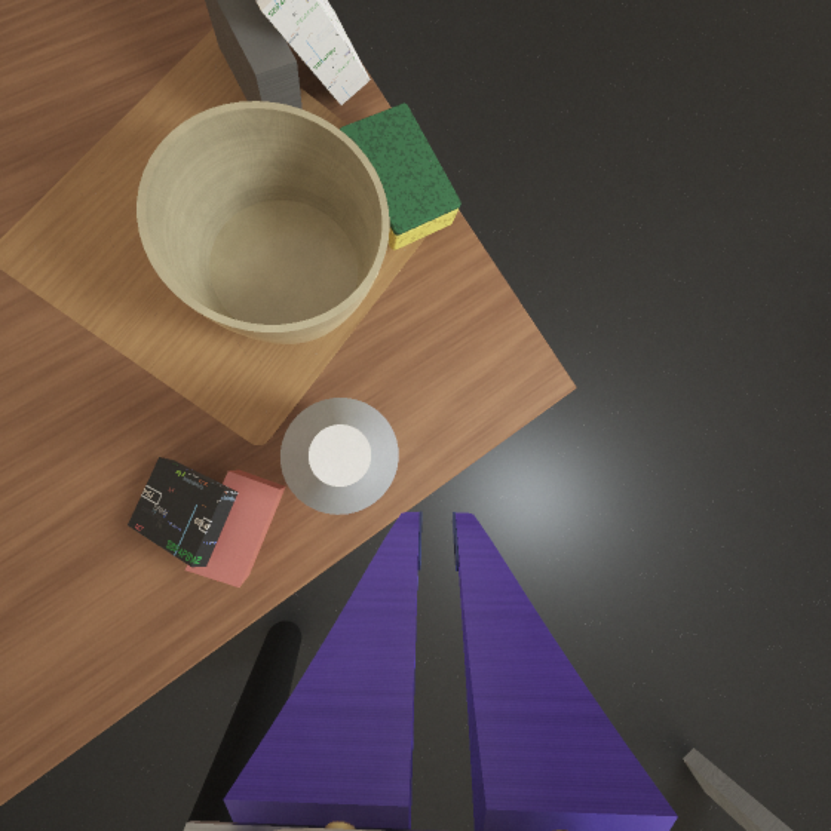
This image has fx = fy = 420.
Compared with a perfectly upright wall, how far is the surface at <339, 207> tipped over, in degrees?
13 deg
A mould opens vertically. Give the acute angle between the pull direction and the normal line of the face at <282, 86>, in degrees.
90 deg
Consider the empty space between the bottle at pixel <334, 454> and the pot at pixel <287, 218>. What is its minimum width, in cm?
5 centimetres
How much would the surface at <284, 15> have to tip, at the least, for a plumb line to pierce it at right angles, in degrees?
90 deg
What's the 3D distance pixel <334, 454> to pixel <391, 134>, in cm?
29 centimetres
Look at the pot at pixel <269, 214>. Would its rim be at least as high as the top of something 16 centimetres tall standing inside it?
no
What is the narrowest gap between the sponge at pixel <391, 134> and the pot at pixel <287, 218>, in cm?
2 centimetres
